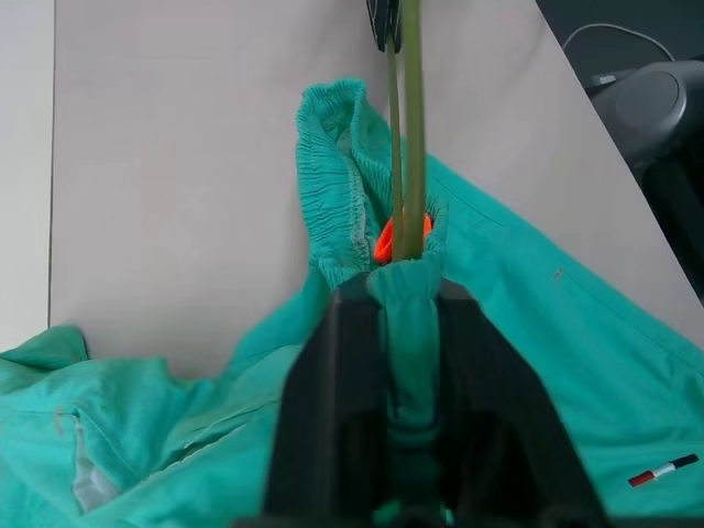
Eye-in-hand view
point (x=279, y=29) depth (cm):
32
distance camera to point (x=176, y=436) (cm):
18
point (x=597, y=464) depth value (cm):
20
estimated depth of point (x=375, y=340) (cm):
6
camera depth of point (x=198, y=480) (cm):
14
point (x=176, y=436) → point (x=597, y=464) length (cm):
19
